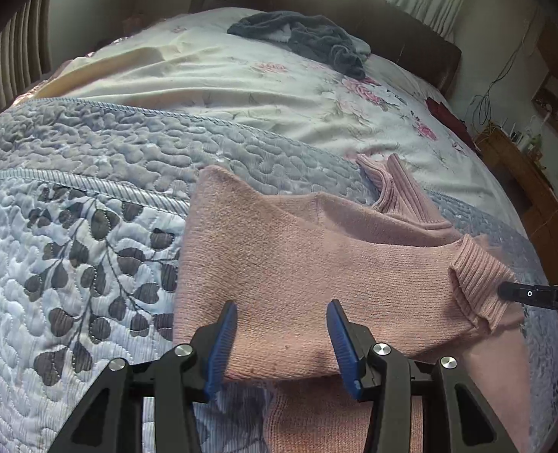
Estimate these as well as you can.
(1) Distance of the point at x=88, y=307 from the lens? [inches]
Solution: 4.5 in
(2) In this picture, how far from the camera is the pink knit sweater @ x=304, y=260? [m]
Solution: 0.160 m
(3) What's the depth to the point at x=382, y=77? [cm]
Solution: 86.5 cm
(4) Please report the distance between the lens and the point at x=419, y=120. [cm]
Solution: 64.0 cm
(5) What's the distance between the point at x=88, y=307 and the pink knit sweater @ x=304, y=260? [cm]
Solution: 15.9 cm
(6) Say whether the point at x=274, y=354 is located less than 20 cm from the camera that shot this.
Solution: yes
